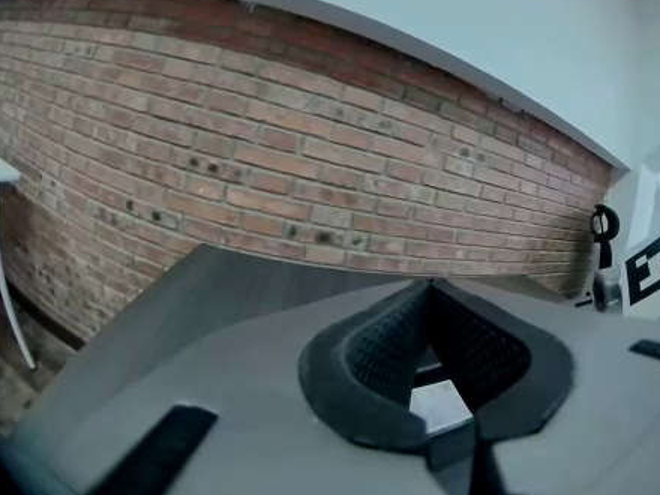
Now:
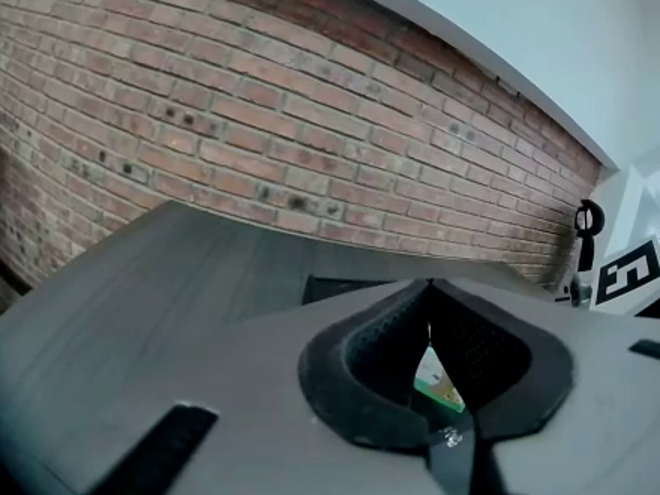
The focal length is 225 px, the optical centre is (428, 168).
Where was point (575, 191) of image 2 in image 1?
[588, 196]
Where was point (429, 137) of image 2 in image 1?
[442, 163]
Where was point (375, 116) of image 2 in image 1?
[389, 150]
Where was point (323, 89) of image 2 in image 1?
[338, 130]
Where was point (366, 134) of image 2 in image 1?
[382, 167]
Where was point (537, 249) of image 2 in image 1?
[556, 258]
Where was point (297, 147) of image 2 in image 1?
[319, 186]
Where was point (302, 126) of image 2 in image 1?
[322, 166]
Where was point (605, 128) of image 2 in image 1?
[611, 132]
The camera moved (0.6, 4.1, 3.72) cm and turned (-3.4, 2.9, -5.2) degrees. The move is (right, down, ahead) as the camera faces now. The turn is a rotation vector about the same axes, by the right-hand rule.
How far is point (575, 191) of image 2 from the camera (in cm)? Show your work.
Match in image 1: (588, 196)
Lens distortion: too large to triangulate
Estimated depth ≈ 114.7 cm
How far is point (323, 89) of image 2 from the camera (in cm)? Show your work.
Match in image 1: (338, 130)
Lens distortion: too large to triangulate
Estimated depth ≈ 54.5 cm
